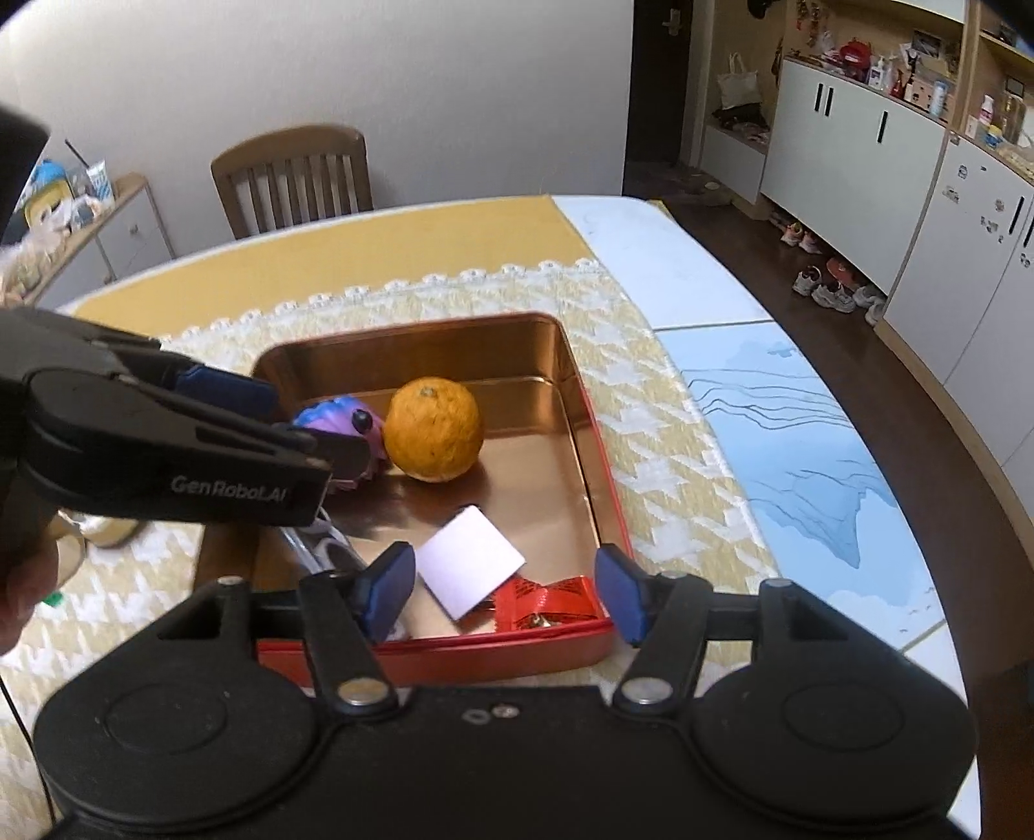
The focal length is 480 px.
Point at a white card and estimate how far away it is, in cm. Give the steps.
Location: (469, 561)
Endpoints: (429, 591), (500, 532)
Size in pixels = sqrt((500 - 429)^2 + (591 - 532)^2) = 92 px
Real size: about 4.3 cm
Depth = focal length * real size / size in pixels = 480 * 4.3 / 92 = 22.4 cm
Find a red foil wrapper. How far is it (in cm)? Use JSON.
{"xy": [547, 598], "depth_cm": 19.4}
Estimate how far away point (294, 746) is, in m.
0.043
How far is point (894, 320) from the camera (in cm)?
143.9
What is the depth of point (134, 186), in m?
0.804
